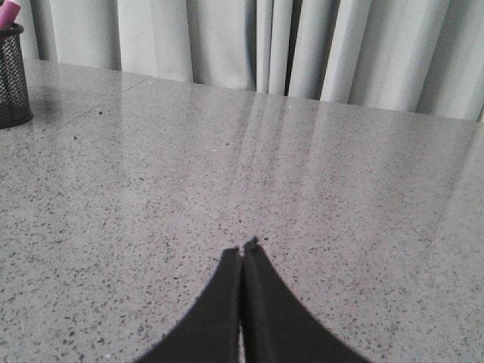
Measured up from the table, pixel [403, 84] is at 4.1 centimeters.
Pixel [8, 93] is 3.3 centimeters above the table.
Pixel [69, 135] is 0.0 centimeters above the table.
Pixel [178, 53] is 4.2 centimeters above the table.
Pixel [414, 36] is 11.5 centimeters above the table.
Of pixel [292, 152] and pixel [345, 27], pixel [345, 27] is higher.
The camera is 15.6 centimeters above the table.
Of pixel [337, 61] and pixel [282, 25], pixel [337, 61] is lower.
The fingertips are 7.6 centimeters off the table.
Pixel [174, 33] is 7.5 centimeters above the table.
